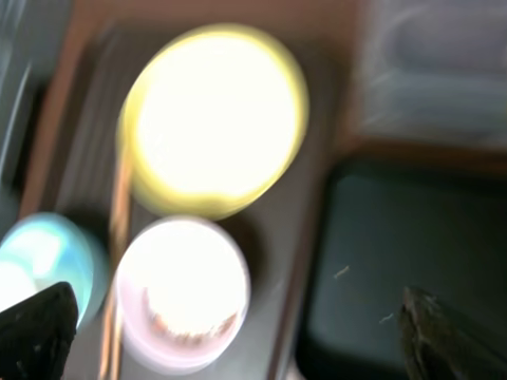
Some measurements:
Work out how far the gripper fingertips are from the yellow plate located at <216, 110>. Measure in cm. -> 27.9 cm
